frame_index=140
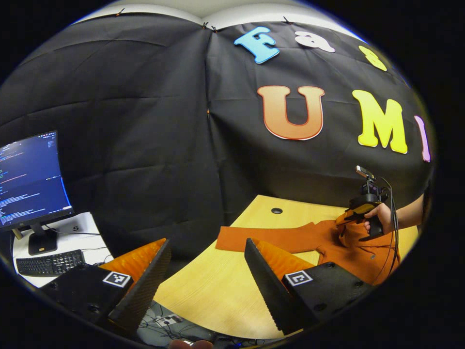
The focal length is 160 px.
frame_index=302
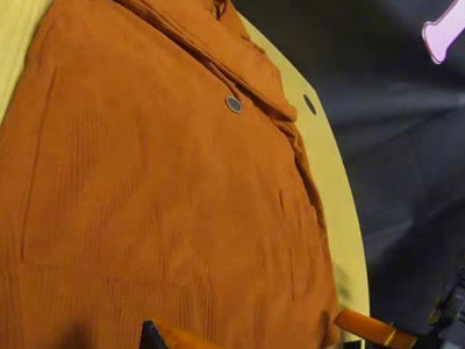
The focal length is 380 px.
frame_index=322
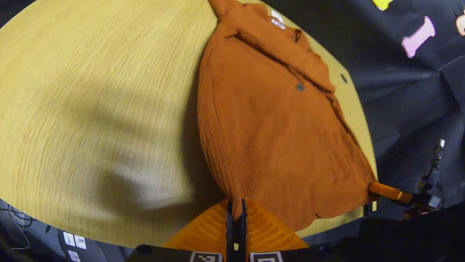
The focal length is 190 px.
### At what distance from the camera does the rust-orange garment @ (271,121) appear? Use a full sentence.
The distance from the camera to the rust-orange garment @ (271,121) is 10.2 inches.

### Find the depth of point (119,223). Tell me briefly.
Measured from the camera, point (119,223) is 5.3 inches away.

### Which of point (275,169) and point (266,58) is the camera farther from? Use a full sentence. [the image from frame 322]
Comparing point (266,58) and point (275,169), the more distant object is point (266,58).

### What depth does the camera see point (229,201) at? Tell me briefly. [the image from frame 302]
Measured from the camera, point (229,201) is 13.0 inches away.

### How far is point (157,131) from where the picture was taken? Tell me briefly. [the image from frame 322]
Point (157,131) lies at roughly 7.6 inches from the camera.

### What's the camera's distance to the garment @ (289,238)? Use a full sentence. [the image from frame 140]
The z-distance from the camera to the garment @ (289,238) is 18.0 inches.

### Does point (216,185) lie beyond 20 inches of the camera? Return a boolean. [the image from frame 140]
true

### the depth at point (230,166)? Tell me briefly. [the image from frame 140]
The camera depth at point (230,166) is 32.8 inches.

